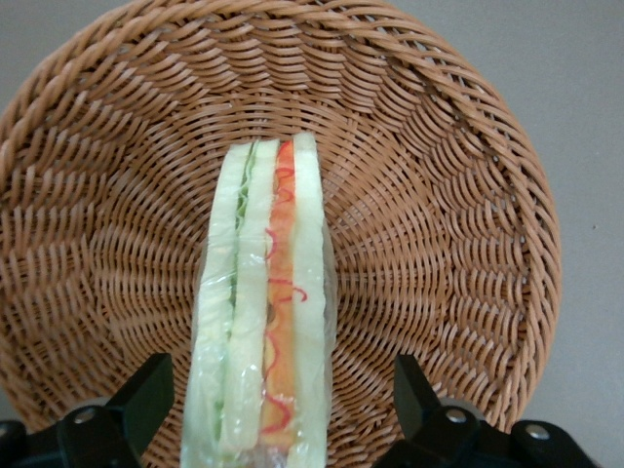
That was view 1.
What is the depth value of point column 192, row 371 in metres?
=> About 0.132 m
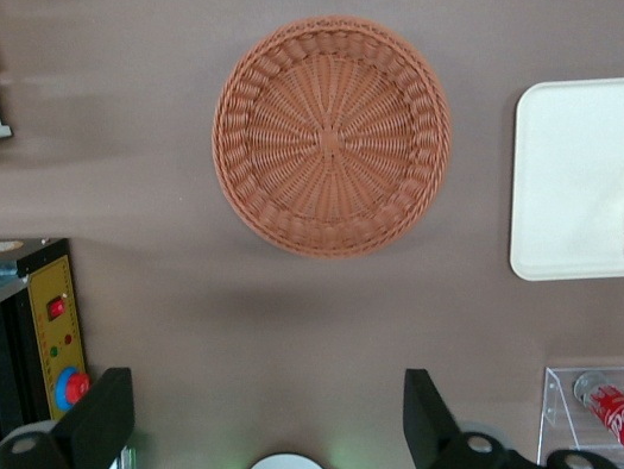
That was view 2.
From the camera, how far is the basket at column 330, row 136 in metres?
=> About 0.601 m
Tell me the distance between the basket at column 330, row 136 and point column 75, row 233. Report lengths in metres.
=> About 0.390 m
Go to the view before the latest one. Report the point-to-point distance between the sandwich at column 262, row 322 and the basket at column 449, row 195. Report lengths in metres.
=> About 0.129 m
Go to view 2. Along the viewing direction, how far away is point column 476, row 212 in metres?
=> About 0.635 m
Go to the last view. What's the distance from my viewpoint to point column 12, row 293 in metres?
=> About 0.529 m
